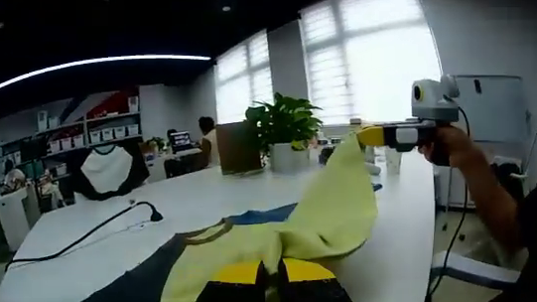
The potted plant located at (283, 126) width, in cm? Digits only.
31.0
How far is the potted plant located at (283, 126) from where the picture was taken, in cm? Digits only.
94.8
